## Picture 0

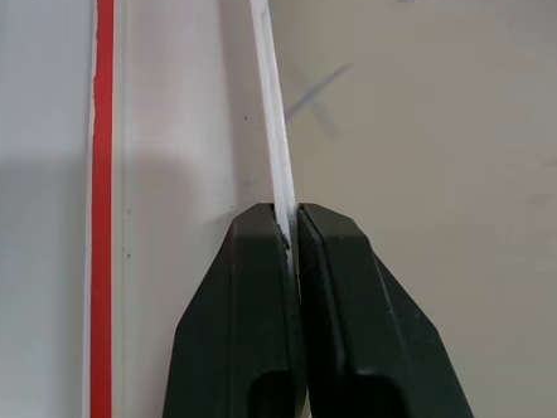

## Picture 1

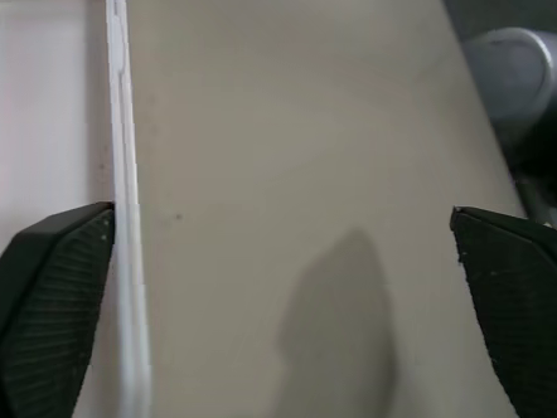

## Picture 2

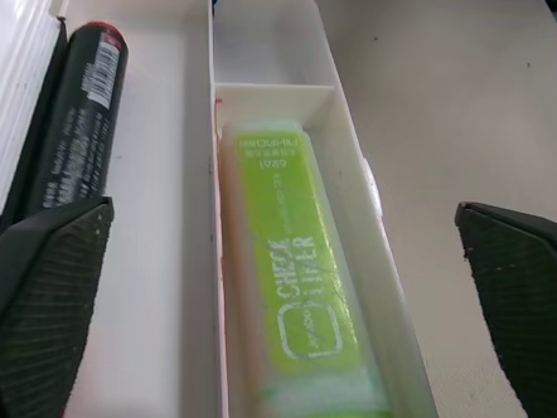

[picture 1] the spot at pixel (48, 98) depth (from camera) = 5.0in
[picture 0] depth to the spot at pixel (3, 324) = 4.0in
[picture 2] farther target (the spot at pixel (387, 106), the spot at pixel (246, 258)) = the spot at pixel (387, 106)
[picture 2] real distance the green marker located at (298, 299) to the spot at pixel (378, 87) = 4.0in
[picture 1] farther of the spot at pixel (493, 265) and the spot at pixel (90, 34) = the spot at pixel (90, 34)
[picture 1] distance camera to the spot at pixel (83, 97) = 5.1in
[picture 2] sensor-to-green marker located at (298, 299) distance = 4.3in
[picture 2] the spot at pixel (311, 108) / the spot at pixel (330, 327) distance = 2.8in
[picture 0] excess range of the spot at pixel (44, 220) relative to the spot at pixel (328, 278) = 1.6in
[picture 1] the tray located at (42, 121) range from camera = 4.9in
